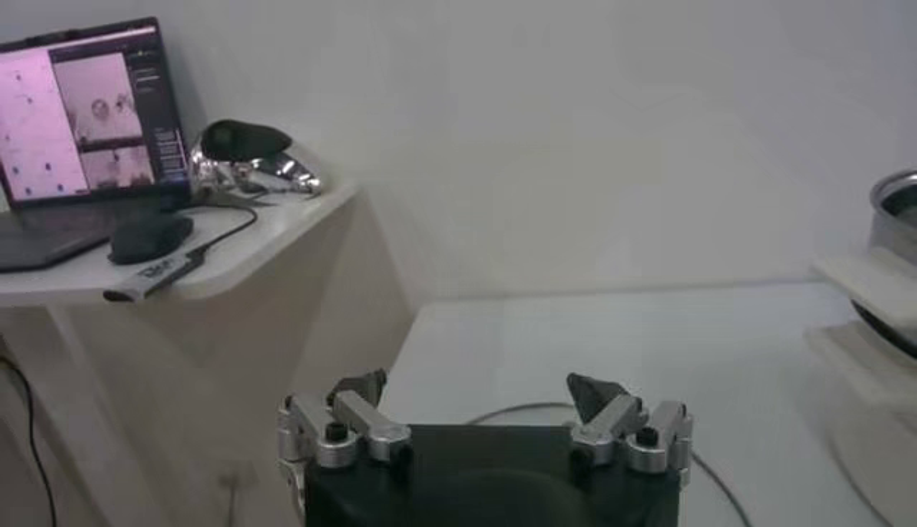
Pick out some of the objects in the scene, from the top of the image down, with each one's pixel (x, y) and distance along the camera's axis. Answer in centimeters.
- laptop: [92, 141], 72.6 cm
- shiny silver object: [285, 171], 65.2 cm
- black computer mouse: [148, 238], 47.8 cm

